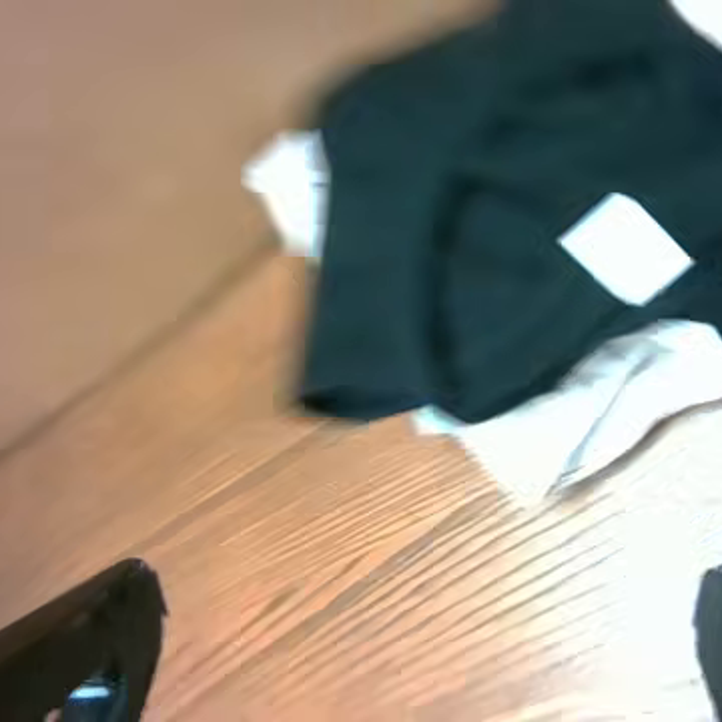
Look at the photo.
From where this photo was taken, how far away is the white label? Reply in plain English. 0.240 meters.
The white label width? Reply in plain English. About 0.040 meters.
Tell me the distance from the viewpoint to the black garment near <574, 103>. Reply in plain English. Its depth is about 0.259 meters.
